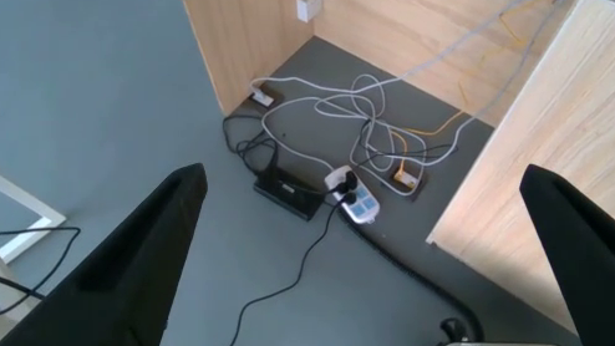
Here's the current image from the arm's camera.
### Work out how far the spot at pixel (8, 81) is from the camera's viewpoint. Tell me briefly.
136.2 cm or so.

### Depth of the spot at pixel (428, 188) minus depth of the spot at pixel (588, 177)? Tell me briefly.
by 53.3 cm

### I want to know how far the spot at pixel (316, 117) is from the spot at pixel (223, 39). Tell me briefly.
Best guess: 33.2 cm.

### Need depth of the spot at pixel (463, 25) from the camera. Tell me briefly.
It's about 104.9 cm away.

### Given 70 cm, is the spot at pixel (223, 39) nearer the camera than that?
no

